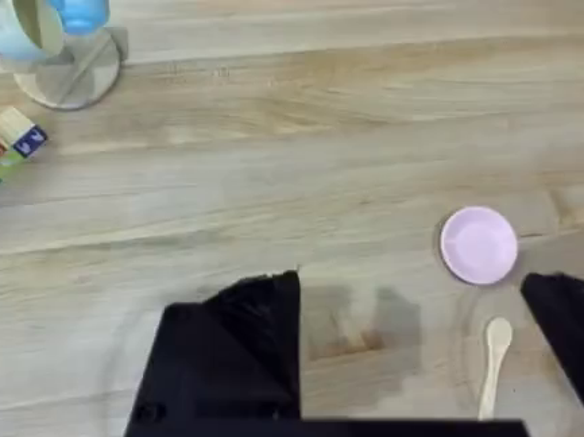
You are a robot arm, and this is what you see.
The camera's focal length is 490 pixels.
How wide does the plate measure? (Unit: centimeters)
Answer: 7.0
